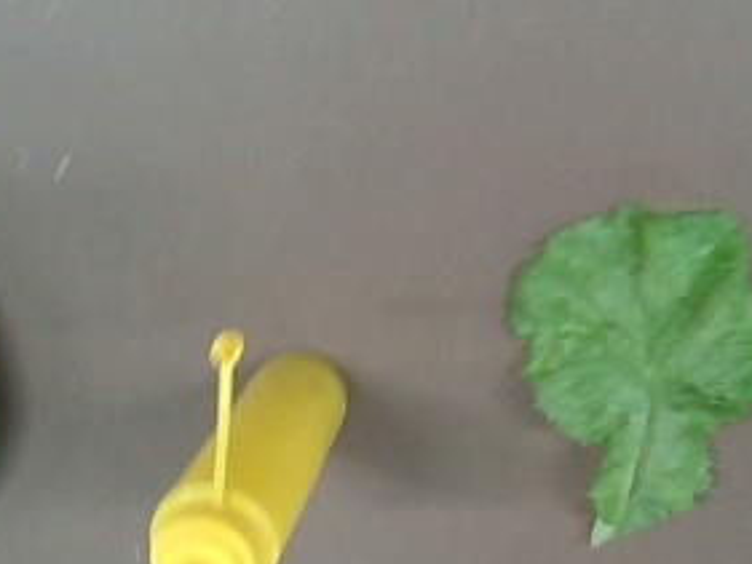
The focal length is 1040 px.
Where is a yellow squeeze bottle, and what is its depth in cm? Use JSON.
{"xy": [226, 519], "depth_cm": 36.4}
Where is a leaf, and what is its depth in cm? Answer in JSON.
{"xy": [643, 324], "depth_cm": 46.9}
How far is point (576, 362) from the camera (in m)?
0.475
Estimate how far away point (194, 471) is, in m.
0.393
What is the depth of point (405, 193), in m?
0.463
